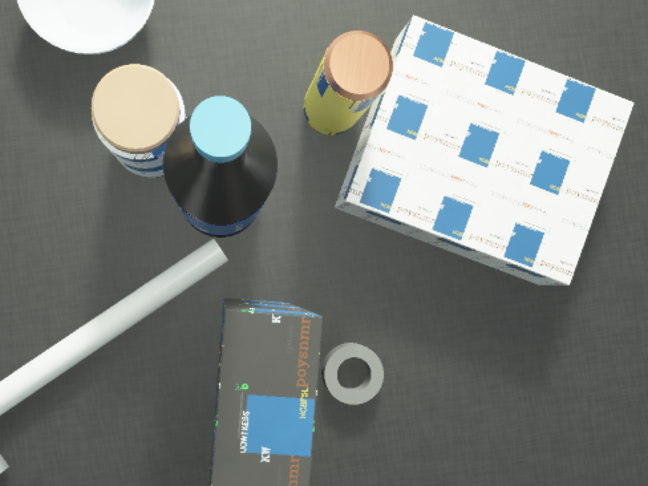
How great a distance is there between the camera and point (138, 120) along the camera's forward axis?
50.3 cm

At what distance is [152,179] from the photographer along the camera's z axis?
2.043 ft

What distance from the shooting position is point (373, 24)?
662 mm

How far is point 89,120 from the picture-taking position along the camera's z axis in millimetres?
617

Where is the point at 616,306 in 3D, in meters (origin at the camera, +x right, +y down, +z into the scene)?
(0.282, 0.062, 0.685)

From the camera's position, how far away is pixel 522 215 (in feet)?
2.00

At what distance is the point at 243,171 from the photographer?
0.40 m

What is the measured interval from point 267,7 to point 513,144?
0.847 feet

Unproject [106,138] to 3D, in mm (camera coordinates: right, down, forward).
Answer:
(-162, -78, 499)

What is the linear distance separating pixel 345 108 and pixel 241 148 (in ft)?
0.74

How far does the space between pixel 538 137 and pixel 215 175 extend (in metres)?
0.34

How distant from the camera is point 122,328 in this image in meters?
0.59

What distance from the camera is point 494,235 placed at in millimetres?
606

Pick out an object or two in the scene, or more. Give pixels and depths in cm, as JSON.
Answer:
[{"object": "hammer", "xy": [51, 364], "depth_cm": 57.7}, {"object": "jar", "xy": [137, 116], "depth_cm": 50.3}]
